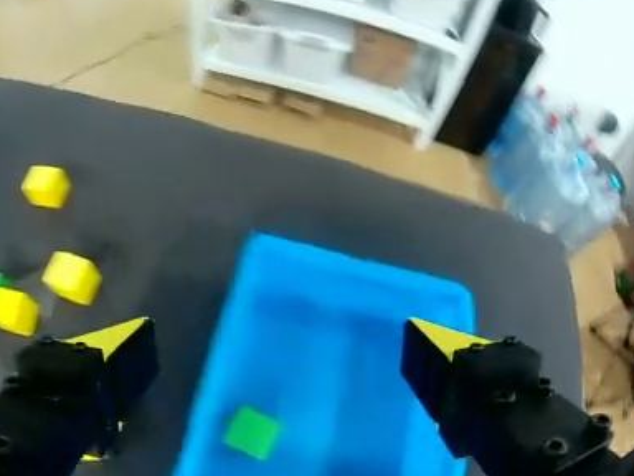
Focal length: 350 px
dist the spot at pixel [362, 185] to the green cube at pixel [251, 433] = 27.5 cm
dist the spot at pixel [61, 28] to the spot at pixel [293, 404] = 262.5 cm
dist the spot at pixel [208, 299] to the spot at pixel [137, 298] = 6.1 cm
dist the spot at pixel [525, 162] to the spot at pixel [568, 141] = 25.1 cm
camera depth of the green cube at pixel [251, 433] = 19.3 cm
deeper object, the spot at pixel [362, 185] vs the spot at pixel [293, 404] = the spot at pixel [362, 185]
